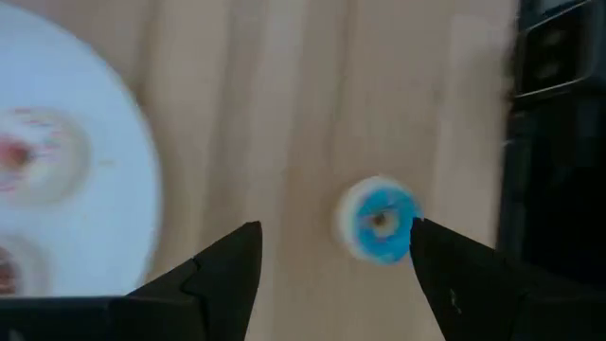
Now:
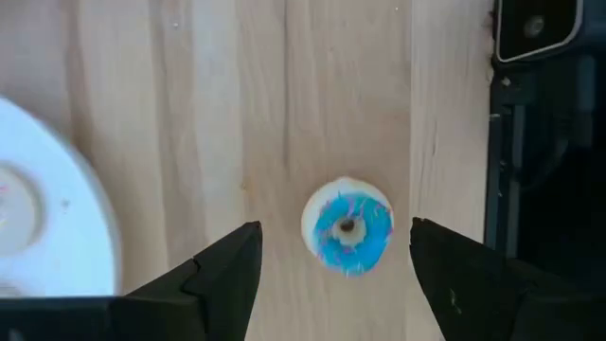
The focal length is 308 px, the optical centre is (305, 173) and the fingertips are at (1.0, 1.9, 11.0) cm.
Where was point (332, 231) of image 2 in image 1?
[366, 223]
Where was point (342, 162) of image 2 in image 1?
[377, 163]
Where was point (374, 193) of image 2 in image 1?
[405, 192]
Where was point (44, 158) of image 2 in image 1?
[102, 114]
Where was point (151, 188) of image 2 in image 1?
[197, 160]
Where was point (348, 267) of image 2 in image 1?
[381, 256]
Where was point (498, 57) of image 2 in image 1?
[519, 91]
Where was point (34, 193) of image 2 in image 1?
[82, 146]
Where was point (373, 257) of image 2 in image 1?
[403, 248]
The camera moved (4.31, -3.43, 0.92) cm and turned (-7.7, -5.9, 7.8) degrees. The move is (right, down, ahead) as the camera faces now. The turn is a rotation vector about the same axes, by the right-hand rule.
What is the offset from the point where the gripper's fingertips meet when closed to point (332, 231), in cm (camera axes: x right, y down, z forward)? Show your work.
Match in image 1: (366, 223)
Lens distortion: small
Corrected for the turn = (366, 223) rotated by (7.7, 5.9, -7.8) degrees = (402, 171)
Shift in x = 402 - 332 = 70 px
Pixels from centre = 402 - 305 = 97 px
Depth = (focal length * move right - pixels from centre * move ahead) / shift = (308 * 4.31 - 97 * 0.92) / 70 = (1327.48 - 89.24) / 70 = 1238.24 / 70 = 17.7 cm
Right of the camera = (x - centre x) * depth / focal length = (332 - 305) * 17.7 / 308 = 1.6 cm
Down from the camera = (y - centre y) * depth / focal length = (231 - 173) * 17.7 / 308 = 3.3 cm
From the fingertips = (right, down, depth) - fingertips = (1.6, 3.3, 17.7) - (1.0, 1.9, 11.0) = (0.6, 1.4, 6.7) cm
If I closed now, would that point be between the fingertips? no
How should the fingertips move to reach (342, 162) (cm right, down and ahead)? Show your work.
Match in image 1: (377, 163)
Lens distortion: small
Corrected for the turn = (377, 163) rotated by (7.7, 5.9, -7.8) degrees = (408, 108)
Shift in x = 408 - 342 = 66 px
Pixels from centre = 408 - 305 = 103 px
Depth = (focal length * move right - pixels from centre * move ahead) / shift = (308 * 4.31 - 103 * 0.92) / 66 = (1327.48 - 94.76) / 66 = 1232.72 / 66 = 18.7 cm
Right of the camera = (x - centre x) * depth / focal length = (342 - 305) * 18.7 / 308 = 2.2 cm
Down from the camera = (y - centre y) * depth / focal length = (162 - 173) * 18.7 / 308 = -0.7 cm
From the fingertips = (right, down, depth) - fingertips = (2.2, -0.7, 18.7) - (1.0, 1.9, 11.0) = (1.2, -2.6, 7.7) cm
If I closed now, would that point be between the fingertips? no
